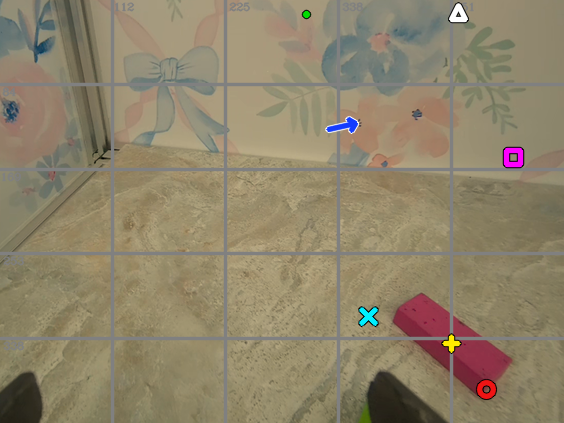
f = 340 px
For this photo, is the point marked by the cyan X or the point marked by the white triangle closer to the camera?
The nearer one is the point marked by the cyan X.
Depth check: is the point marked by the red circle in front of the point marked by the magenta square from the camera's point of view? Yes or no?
Yes.
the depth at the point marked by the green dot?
42.1 cm from the camera.
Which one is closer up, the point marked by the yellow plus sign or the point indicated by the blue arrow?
Pretty sure it's the point marked by the yellow plus sign.
